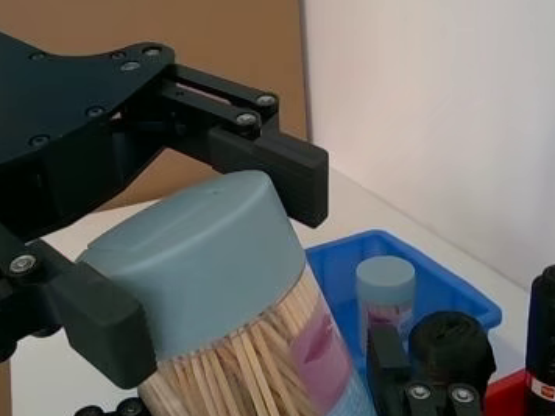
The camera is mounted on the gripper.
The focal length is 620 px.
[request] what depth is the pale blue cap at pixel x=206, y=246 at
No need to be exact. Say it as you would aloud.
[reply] Twelve centimetres
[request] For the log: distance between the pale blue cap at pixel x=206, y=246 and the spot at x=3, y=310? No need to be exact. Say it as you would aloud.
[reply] Four centimetres
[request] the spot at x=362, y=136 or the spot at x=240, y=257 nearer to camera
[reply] The spot at x=240, y=257
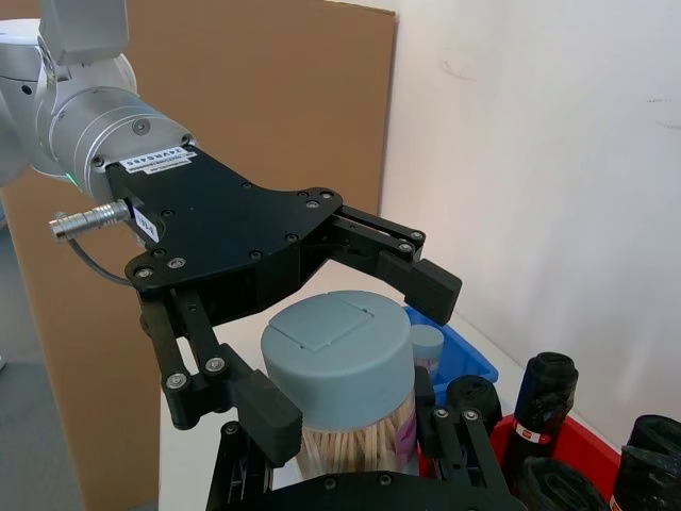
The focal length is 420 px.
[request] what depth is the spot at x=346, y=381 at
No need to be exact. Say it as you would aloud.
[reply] Twelve centimetres
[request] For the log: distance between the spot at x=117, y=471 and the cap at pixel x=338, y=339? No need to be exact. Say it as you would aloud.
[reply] One hundred nine centimetres
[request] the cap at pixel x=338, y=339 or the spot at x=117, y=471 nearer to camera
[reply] The cap at pixel x=338, y=339
